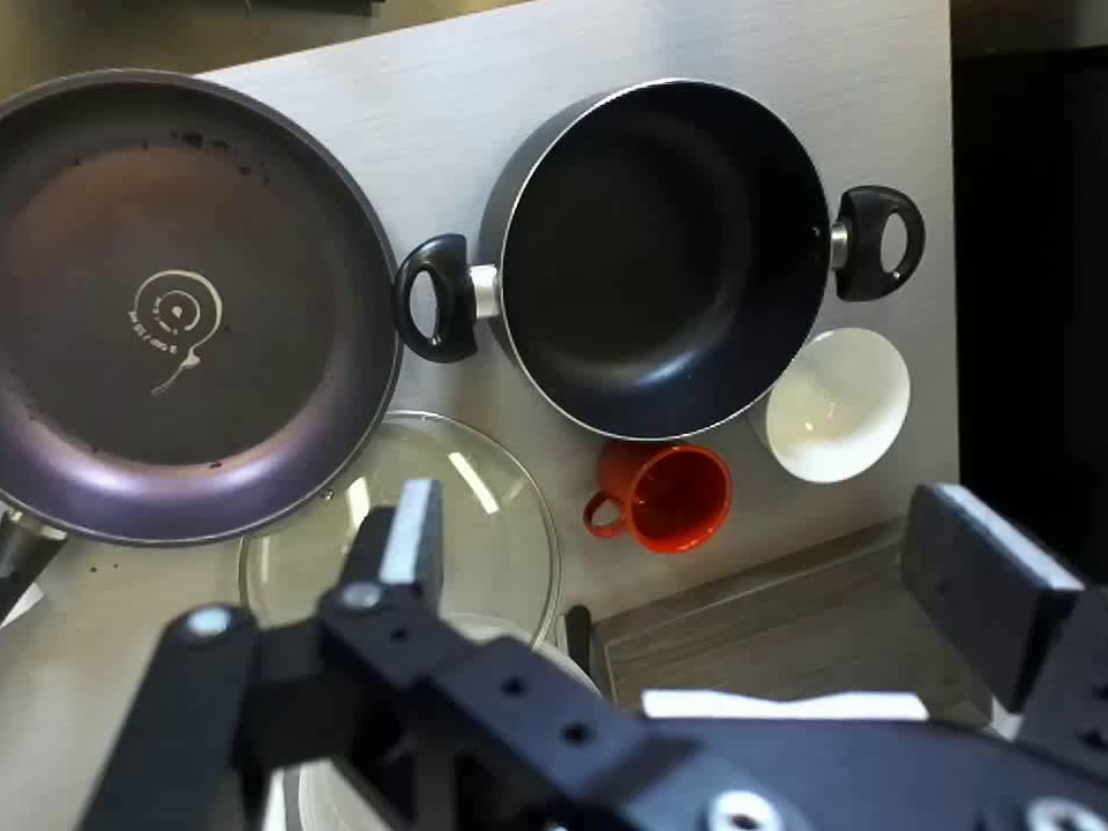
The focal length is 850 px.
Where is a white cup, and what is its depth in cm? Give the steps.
Pixel: (839, 404)
Endpoints: (789, 473), (889, 341)
Size in the image = √((889 − 789)² + (473 − 341)²) = 166 px
Actual size ≈ 13.8 cm
Depth = focal length × actual size / size in the image = 850 × 13.8 / 166 = 70.7 cm
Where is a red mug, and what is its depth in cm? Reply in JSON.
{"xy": [680, 501], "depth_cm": 71.4}
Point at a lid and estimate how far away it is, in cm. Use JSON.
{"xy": [488, 534], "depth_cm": 70.4}
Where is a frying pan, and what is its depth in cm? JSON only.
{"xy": [152, 313], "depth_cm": 59.2}
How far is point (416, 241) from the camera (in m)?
0.632
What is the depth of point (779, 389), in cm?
73.6
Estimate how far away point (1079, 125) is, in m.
0.743
